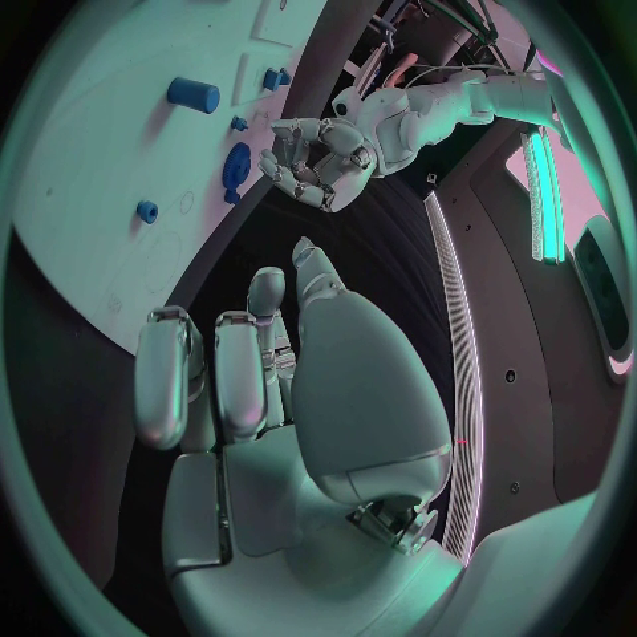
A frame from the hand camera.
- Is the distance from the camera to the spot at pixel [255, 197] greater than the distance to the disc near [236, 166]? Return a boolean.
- True
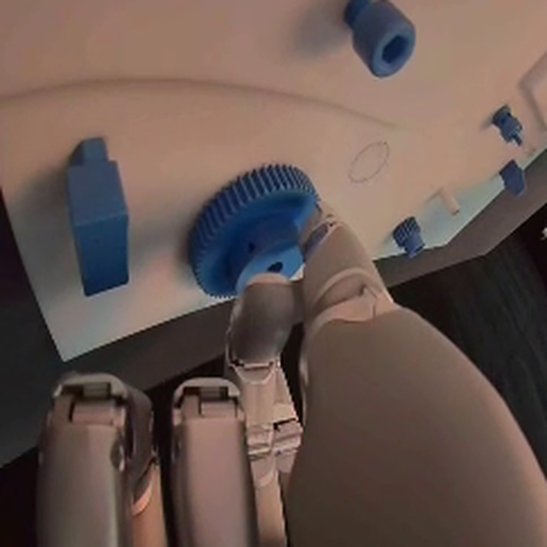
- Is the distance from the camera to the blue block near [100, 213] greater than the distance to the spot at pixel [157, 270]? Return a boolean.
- False
